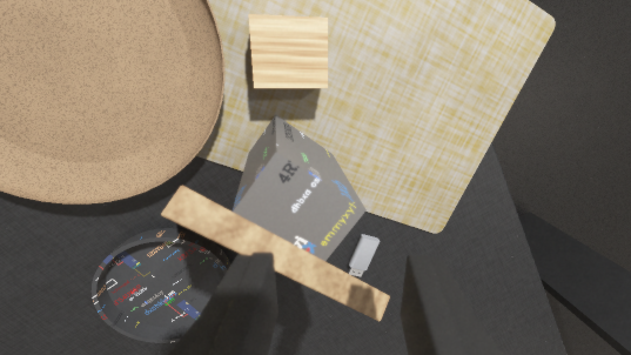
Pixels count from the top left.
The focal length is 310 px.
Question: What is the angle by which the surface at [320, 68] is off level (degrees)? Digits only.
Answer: 0

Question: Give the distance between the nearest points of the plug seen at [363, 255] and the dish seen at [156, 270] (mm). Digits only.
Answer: 109

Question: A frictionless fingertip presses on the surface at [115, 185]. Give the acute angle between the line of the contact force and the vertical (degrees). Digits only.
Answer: 32

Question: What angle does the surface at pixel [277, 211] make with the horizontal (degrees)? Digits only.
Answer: 0

